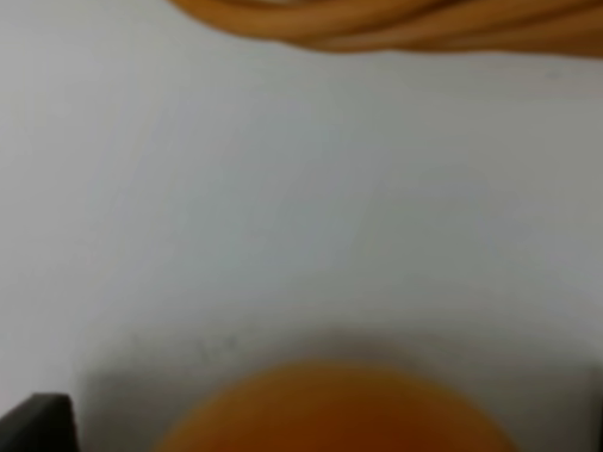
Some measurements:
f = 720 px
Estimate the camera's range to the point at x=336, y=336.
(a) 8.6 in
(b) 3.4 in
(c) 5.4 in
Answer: c
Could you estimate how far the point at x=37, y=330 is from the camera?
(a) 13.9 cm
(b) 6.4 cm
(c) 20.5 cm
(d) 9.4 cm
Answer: a
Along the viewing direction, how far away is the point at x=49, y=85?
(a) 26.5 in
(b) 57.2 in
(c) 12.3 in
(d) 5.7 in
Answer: d
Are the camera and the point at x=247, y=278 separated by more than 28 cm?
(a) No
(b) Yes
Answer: a
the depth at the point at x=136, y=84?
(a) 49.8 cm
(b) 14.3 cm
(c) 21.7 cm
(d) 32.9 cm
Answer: b
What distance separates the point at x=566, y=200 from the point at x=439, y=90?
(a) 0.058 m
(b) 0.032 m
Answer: b
